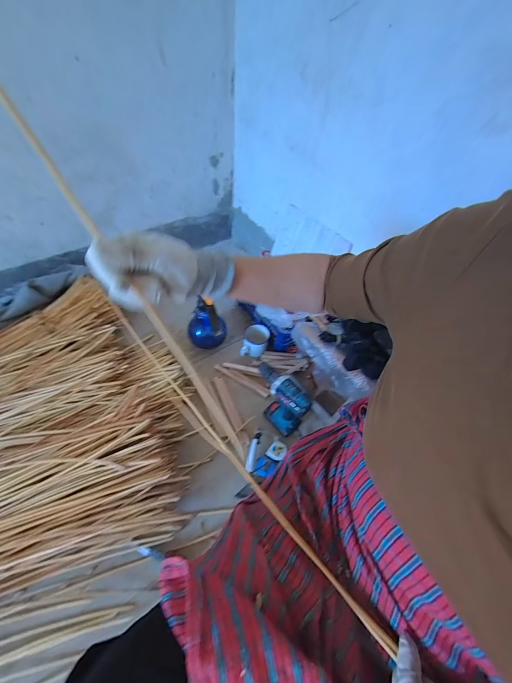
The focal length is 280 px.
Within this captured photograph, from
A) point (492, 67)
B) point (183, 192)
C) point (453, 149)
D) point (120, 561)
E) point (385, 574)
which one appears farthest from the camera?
point (183, 192)

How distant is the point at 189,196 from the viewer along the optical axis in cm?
121.4

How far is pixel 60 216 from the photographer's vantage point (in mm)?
945

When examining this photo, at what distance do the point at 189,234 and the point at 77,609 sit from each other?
4.310 feet

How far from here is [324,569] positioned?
1.116 feet

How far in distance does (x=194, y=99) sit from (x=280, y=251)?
0.589 m

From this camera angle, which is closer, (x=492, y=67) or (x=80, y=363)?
(x=492, y=67)

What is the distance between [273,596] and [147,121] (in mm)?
1303

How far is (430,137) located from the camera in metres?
0.607

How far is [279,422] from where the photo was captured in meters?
0.871

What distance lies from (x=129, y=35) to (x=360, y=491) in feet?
4.146

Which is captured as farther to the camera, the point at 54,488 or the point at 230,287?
the point at 54,488

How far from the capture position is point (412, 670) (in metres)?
0.273

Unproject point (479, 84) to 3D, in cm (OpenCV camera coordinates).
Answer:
(40.1, -46.1, 50.4)

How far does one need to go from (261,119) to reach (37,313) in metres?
1.026

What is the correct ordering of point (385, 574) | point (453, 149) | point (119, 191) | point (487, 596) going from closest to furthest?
point (487, 596)
point (385, 574)
point (453, 149)
point (119, 191)

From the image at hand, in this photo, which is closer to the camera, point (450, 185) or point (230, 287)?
point (230, 287)

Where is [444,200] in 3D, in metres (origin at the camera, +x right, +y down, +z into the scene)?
(0.438, -0.327, 0.654)

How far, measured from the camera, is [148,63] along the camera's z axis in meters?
0.871

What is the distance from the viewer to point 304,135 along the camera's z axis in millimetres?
913

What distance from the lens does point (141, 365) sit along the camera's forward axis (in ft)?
2.799

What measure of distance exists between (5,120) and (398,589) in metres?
1.223

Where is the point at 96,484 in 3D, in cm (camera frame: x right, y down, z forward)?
(-36.3, 32.5, 63.9)
